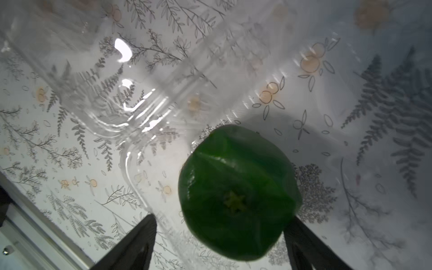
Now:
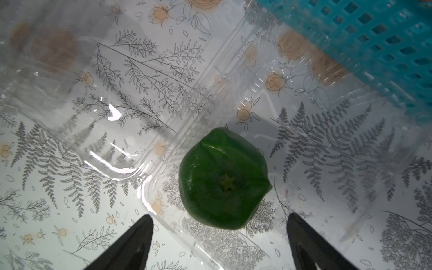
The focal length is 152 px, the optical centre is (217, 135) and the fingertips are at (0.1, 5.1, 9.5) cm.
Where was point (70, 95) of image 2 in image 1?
[97, 34]
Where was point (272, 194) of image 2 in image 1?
[335, 177]
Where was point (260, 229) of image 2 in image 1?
[310, 218]
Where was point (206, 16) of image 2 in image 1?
out of view
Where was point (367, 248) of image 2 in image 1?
out of view
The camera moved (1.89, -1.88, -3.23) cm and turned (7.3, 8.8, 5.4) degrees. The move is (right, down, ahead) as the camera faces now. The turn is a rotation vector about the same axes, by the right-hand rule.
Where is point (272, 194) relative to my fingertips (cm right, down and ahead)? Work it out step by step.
Same point in image 1: (335, 177)
Lens distortion: small
Corrected for the turn = (335, 177) rotated by (-7.3, -8.8, -5.4) degrees = (309, 183)
Parallax in x = 309 − 272 = 37 px
Pixels from centre = 309 − 217 = 92 px
Depth = (focal length × move right − pixels from centre × move ahead) ÷ parallax = (152 × 1.89 − 92 × (-3.23)) ÷ 37 = (287.28 − (-297.16)) ÷ 37 = 584.44 ÷ 37 = 15.8 cm
Right of the camera ≈ 5.7 cm
Down from the camera ≈ 5.7 cm
From the fingertips = (right, down, depth) − fingertips = (5.7, 5.7, 15.8) − (0.1, 5.1, 9.5) = (5.6, 0.6, 6.3) cm
Between the fingers? no
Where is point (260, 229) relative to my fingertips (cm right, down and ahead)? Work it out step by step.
Same point in image 1: (310, 218)
Lens distortion: small
Corrected for the turn = (310, 218) rotated by (-7.3, -8.8, -5.4) degrees = (294, 228)
Parallax in x = 294 − 260 = 34 px
Pixels from centre = 294 − 217 = 77 px
Depth = (focal length × move right − pixels from centre × move ahead) ÷ parallax = (152 × 1.89 − 77 × (-3.23)) ÷ 34 = (287.28 − (-248.71)) ÷ 34 = 535.99 ÷ 34 = 15.8 cm
Right of the camera ≈ 4.5 cm
Down from the camera ≈ 9.1 cm
From the fingertips = (right, down, depth) − fingertips = (4.5, 9.1, 15.8) − (0.1, 5.1, 9.5) = (4.4, 4.0, 6.3) cm
Between the fingers? no
